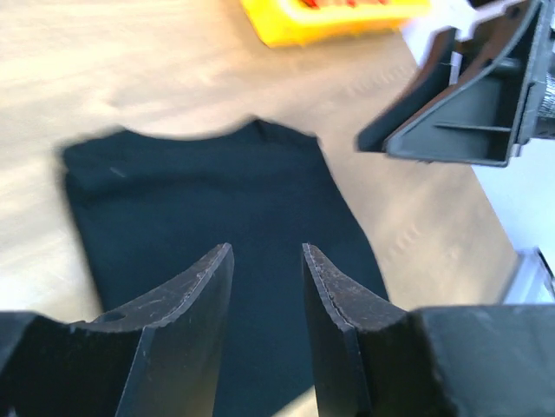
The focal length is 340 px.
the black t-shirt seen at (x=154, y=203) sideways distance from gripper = Left 9.6 centimeters
